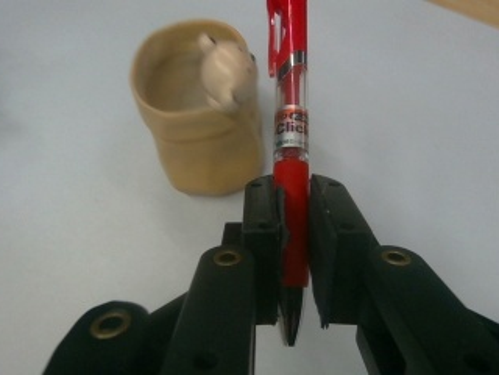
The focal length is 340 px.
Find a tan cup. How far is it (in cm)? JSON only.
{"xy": [209, 144], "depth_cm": 18.5}
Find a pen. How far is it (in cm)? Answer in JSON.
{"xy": [292, 69], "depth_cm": 10.9}
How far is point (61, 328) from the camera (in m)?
0.196
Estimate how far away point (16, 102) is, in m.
0.291
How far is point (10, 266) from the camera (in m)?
0.216
